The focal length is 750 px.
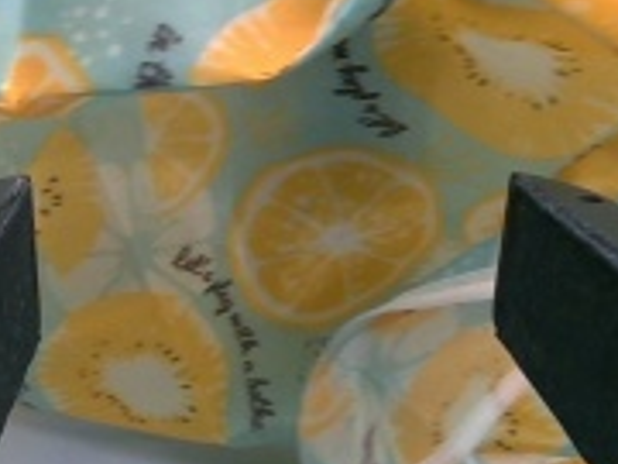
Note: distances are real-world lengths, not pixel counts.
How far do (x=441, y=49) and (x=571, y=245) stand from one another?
0.052m

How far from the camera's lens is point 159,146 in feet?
0.451

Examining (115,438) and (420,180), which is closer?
(420,180)

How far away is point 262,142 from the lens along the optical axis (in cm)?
14.1

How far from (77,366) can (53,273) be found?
25 mm

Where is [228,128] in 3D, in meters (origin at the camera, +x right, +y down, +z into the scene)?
(-0.015, -0.019, 0.138)

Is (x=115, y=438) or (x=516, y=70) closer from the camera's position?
(x=516, y=70)

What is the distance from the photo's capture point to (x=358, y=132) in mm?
142

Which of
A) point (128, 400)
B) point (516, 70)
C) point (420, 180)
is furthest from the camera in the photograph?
point (128, 400)

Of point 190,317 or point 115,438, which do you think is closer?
point 190,317

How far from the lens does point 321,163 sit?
0.476ft

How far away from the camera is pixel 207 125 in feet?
0.448

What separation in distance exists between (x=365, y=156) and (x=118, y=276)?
5.6 cm

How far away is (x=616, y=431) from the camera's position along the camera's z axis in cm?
8.3

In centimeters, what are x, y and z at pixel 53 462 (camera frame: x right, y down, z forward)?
(-6.4, 5.8, 18.3)

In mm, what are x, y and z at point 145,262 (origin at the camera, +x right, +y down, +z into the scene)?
(-34, 6, 152)

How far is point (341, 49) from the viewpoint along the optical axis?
13.1cm

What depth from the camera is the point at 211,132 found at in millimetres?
137

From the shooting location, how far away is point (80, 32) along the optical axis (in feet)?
0.350

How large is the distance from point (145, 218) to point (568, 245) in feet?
0.277

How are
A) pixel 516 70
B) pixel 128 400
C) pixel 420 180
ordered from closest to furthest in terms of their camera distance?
pixel 516 70, pixel 420 180, pixel 128 400

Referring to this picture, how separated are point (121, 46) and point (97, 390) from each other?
9.1 cm

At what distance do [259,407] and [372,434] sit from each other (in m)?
0.030
